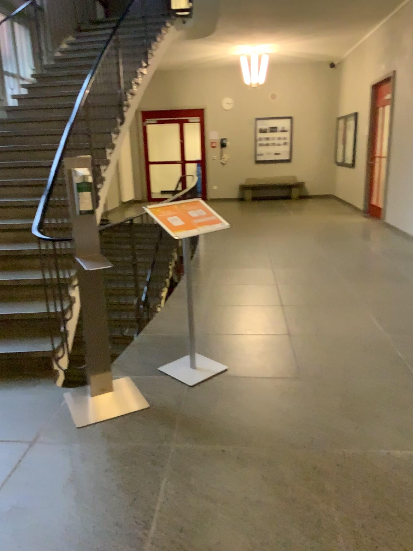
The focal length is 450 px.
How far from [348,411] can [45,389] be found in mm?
1756

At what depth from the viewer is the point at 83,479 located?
6.39 feet

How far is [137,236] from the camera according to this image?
356 centimetres

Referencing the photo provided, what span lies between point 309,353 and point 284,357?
19 cm

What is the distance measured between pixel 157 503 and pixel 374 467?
0.95 metres

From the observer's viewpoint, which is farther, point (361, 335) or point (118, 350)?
point (361, 335)

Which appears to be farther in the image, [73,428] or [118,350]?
[118,350]

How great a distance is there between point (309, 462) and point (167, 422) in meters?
0.75

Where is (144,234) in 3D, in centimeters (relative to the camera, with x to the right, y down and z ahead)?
(-49, -28, 365)

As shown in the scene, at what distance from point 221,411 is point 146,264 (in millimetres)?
1594

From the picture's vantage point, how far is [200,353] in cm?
317

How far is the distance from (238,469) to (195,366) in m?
1.04

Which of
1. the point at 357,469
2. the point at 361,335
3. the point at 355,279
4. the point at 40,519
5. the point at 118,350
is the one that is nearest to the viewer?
the point at 40,519

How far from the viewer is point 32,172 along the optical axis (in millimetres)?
4562

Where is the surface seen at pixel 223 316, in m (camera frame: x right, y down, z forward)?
(0.15, 0.40, 3.82)

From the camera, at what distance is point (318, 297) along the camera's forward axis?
4223 mm

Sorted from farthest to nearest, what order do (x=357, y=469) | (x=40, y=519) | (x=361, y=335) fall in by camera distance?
(x=361, y=335)
(x=357, y=469)
(x=40, y=519)

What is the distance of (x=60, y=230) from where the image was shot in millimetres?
2797

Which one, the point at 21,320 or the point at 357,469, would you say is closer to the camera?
the point at 357,469

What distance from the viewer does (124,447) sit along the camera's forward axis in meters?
2.15

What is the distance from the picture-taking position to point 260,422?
2.34 metres

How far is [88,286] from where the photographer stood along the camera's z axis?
2461 mm

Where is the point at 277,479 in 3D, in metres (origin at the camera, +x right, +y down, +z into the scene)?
(0.30, 0.89, 1.92)
